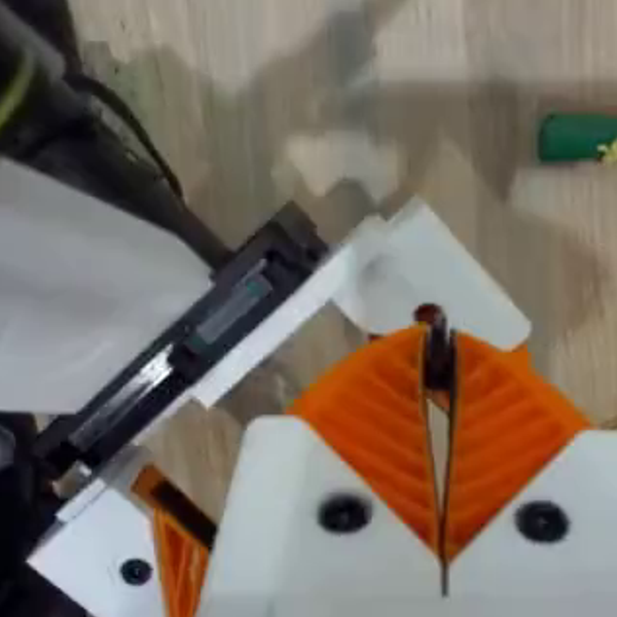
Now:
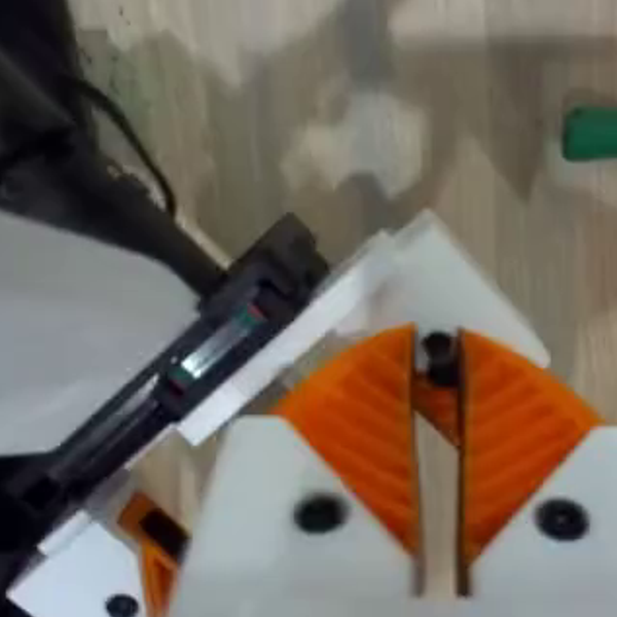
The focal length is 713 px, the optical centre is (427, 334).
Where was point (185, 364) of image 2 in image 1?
[199, 331]
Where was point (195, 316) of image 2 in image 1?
[209, 284]
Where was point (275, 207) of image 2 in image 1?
[268, 208]
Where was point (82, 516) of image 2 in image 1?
[98, 484]
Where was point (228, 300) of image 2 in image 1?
[238, 272]
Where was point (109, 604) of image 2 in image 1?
[123, 568]
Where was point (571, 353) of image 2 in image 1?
[550, 345]
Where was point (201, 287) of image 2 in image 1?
[212, 261]
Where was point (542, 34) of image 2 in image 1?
[516, 46]
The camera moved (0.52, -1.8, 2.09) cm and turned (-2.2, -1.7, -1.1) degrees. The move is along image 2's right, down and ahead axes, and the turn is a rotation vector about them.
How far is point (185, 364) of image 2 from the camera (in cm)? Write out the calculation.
Same point in image 1: (199, 331)
Lens distortion: small
Without the rotation = (199, 331) rotated by (2.2, 1.7, 1.1) degrees = (222, 300)
Disparity in y = 300 - 364 = -64 px
Pixels from centre = 300 - 334 = -34 px
Depth = (focal length × move down - pixels from centre × move ahead) / disparity = (713 × (-1.8) - (-34) × 2.09) / (-64) = (-1283.4 - (-71.06)) / (-64) = -1212.34 / (-64) = 18.9 cm
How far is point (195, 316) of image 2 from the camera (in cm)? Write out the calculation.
Same point in image 1: (209, 284)
Lens distortion: small
Without the rotation = (209, 284) rotated by (2.2, 1.7, 1.1) degrees = (232, 253)
Disparity in y = 253 - 316 = -63 px
Pixels from centre = 253 - 334 = -81 px
Depth = (focal length × move down - pixels from centre × move ahead) / disparity = (713 × (-1.8) - (-81) × 2.09) / (-63) = (-1283.4 - (-169.29)) / (-63) = -1114.11 / (-63) = 17.7 cm
